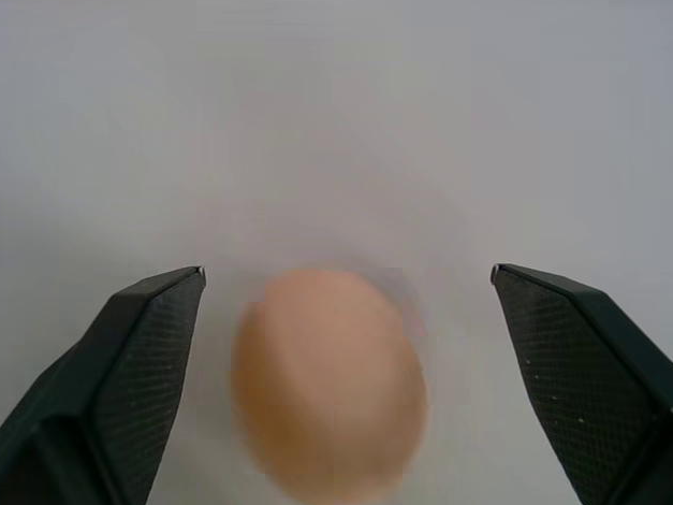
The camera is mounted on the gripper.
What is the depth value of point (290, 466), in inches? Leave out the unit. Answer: 3.4
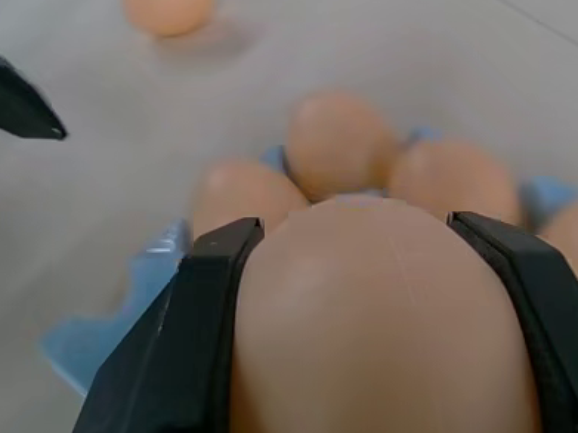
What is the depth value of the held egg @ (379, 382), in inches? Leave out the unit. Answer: 2.4
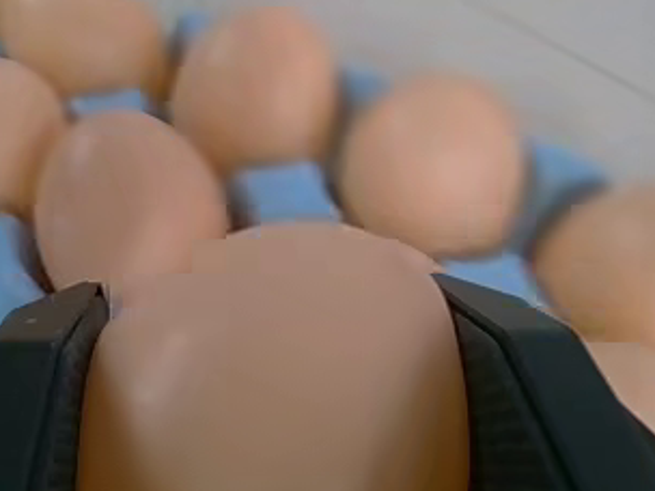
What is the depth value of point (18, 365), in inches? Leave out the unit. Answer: 2.8
